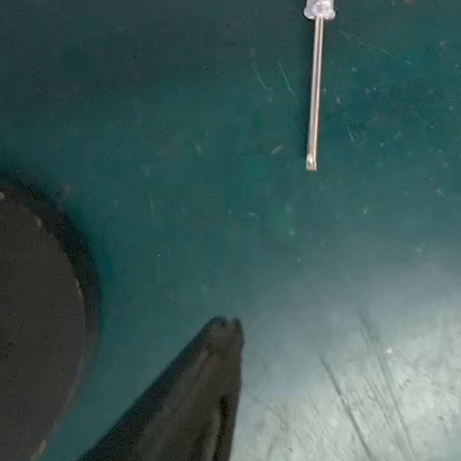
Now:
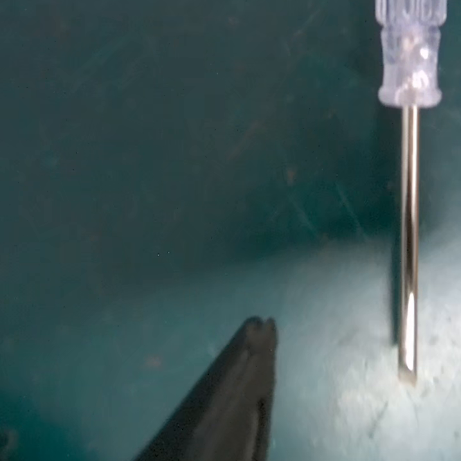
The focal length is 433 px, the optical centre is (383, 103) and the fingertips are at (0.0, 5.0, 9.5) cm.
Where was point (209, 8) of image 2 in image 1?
out of view
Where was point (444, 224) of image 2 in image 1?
[334, 90]
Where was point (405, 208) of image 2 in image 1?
[314, 73]
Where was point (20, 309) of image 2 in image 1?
[87, 111]
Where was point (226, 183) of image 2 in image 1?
[217, 52]
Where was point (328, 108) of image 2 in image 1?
[276, 20]
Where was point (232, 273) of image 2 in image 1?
[215, 103]
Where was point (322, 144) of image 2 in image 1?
[271, 38]
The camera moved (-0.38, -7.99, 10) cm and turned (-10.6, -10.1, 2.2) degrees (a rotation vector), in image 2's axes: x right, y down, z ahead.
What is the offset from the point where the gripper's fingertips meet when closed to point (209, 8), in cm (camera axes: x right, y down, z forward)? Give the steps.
In image 1: out of view, so can't triangulate
Estimated depth ~ 11.0 cm
Right of the camera = (x - centre x) * depth / focal length = (209 - 383) * 11.0 / 433 = -4.4 cm
Down from the camera = (y - centre y) * depth / focal length = (8 - 103) * 11.0 / 433 = -2.4 cm
From the fingertips = (right, down, depth) - fingertips = (-4.4, -2.4, 11.0) - (0.0, 5.0, 9.5) = (-4.4, -7.4, 1.5) cm
Would closing now pinch that exact spot? no
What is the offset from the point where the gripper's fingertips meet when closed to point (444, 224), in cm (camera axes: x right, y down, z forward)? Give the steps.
In image 1: (334, 90)
Lens distortion: small
Without the rotation = (334, 90) rotated by (10.6, 10.1, -2.2) degrees = (408, 9)
Shift in y = 9 - 224 = -215 px
Pixels from centre = 9 - 103 = -94 px
Depth = (focal length * move down - pixels from centre * move ahead) / shift = (433 * (-7.99) - (-94) * 10) / (-215) = (-3459.67 - (-940)) / (-215) = -2519.67 / (-215) = 11.7 cm
Right of the camera ~ 1.7 cm
Down from the camera ~ 3.0 cm
From the fingertips = (right, down, depth) - fingertips = (1.7, 3.0, 11.7) - (0.0, 5.0, 9.5) = (1.7, -2.0, 2.2) cm
Would closing now pinch that exact spot? no
